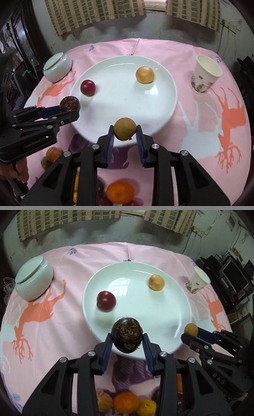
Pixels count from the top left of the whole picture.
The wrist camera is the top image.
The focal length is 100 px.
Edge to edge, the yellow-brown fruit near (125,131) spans 0.026 m.
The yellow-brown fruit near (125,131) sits 0.107 m from the camera.
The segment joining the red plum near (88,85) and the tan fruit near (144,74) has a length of 0.137 m.
